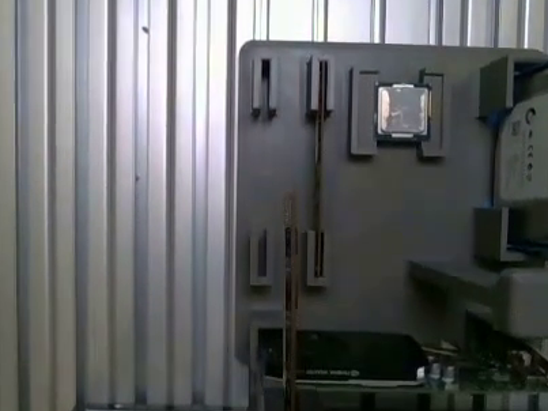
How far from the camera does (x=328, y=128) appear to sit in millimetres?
358

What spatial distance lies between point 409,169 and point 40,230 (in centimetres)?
25.0

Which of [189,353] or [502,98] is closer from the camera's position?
[502,98]

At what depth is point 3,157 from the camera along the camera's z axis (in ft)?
1.156

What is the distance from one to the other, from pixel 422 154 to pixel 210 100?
0.473 feet

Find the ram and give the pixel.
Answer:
[291,301]

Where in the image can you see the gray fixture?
[386, 234]

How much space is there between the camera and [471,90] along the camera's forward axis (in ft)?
1.197

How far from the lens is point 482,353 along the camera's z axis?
33.8 centimetres

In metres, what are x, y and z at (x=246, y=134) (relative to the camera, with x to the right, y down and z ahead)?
(-0.018, -0.046, 0.356)

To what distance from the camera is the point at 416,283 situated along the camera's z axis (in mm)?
363

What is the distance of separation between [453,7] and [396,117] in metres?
0.091

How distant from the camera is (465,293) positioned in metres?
0.276

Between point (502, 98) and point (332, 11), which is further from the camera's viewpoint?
point (332, 11)

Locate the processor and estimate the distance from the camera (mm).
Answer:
[403,110], 350 mm

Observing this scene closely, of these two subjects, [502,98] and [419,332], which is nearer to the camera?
[502,98]

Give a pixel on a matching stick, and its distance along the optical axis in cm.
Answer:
[318,166], 35.4 cm

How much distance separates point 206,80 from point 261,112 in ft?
0.143

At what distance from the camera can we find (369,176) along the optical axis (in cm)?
36.0

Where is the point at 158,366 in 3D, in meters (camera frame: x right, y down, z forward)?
(-0.079, 0.110, 0.359)

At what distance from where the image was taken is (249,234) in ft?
1.165
